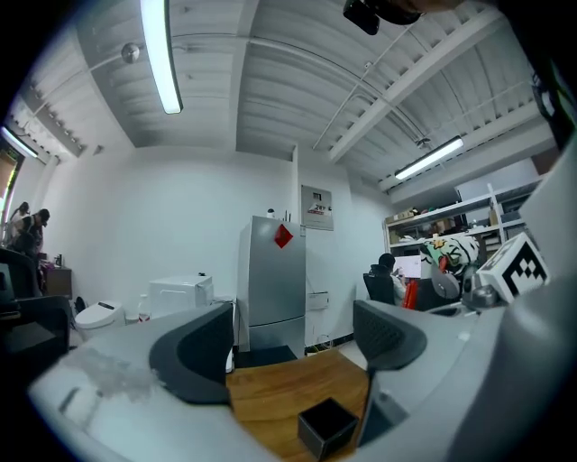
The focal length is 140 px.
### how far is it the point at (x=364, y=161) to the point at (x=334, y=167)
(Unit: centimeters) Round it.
Measured point to point, the point at (x=364, y=161) and the point at (x=334, y=167) are 65 cm apart.

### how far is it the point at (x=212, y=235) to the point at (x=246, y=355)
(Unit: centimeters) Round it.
Measured point to point, the point at (x=212, y=235) and the point at (x=246, y=355) are 118 cm apart.

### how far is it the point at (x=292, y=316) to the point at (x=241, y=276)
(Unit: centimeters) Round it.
Measured point to point, the point at (x=292, y=316) and the point at (x=241, y=276) are 56 cm apart.

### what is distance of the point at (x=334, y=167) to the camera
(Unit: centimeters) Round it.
The camera sees the point at (x=334, y=167) at a depth of 196 cm.

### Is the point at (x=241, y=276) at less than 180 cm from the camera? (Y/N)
Y

